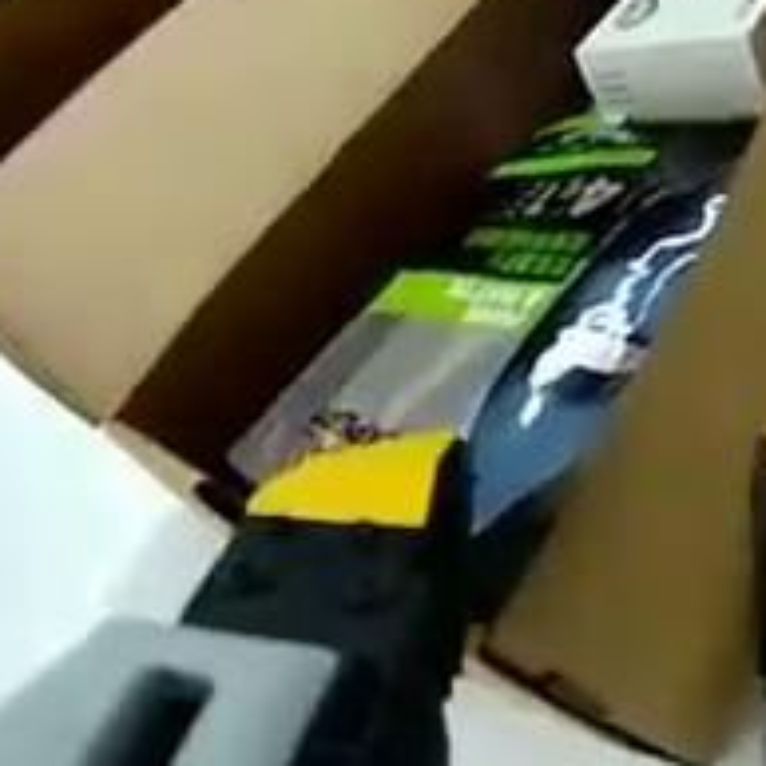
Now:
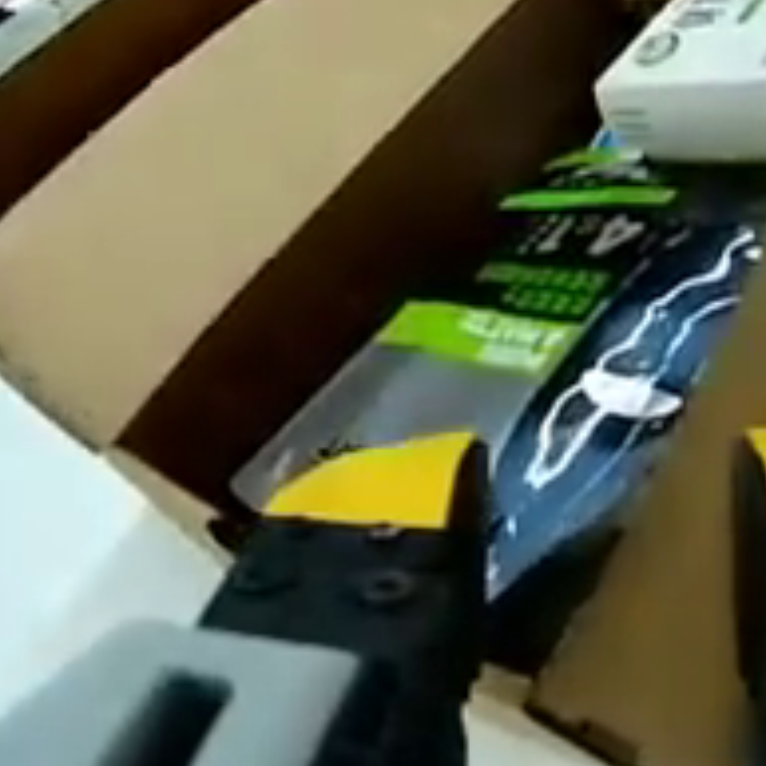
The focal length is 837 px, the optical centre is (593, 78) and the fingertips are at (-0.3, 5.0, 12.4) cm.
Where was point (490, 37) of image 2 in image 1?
[482, 8]
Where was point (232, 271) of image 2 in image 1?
[227, 241]
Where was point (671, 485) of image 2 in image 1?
[643, 434]
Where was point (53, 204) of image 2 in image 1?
[34, 168]
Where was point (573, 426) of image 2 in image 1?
[550, 383]
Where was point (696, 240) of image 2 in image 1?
[673, 197]
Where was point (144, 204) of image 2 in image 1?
[138, 179]
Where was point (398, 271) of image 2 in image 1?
[391, 241]
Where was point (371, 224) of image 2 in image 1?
[364, 194]
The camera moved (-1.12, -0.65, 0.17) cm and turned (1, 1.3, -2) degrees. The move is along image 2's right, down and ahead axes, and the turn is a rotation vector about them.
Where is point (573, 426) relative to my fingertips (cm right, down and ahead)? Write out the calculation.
Same point in image 1: (550, 383)
Lens distortion: significant, but it mostly cancels in the depth
Without the rotation = (550, 383) rotated by (-1, -1.3, 2) degrees = (520, 398)
Parallax in x = 520 - 573 = -53 px
Pixels from centre = 520 - 593 = -73 px
Depth = (focal length · move right - pixels from centre · move ahead) / parallax = (837 · (-1.12) - (-73) · 0.17) / (-53) = (-937.44 - (-12.41)) / (-53) = -925.03 / (-53) = 17.5 cm
Right of the camera ≈ -0.5 cm
Down from the camera ≈ 7.8 cm
From the fingertips = (right, down, depth) - fingertips = (-0.5, 7.8, 17.5) - (-0.3, 5.0, 12.4) = (-0.2, 2.8, 5.1) cm
Between the fingers? no
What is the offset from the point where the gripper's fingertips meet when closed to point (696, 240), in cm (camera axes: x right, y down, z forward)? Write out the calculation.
Same point in image 1: (673, 197)
Lens distortion: small
Without the rotation = (673, 197) rotated by (-1, -1.3, 2) degrees = (650, 214)
Parallax in x = 650 - 696 = -46 px
Pixels from centre = 650 - 593 = 57 px
Depth = (focal length · move right - pixels from centre · move ahead) / parallax = (837 · (-1.12) - 57 · 0.17) / (-46) = (-937.44 - 9.69) / (-46) = -947.13 / (-46) = 20.6 cm
Right of the camera = (x - centre x) · depth / focal length = (696 - 593) · 20.6 / 837 = 2.5 cm
Down from the camera = (y - centre y) · depth / focal length = (240 - 78) · 20.6 / 837 = 4.0 cm
From the fingertips = (right, down, depth) - fingertips = (2.5, 4.0, 20.6) - (-0.3, 5.0, 12.4) = (2.8, -1.0, 8.2) cm
Between the fingers? no
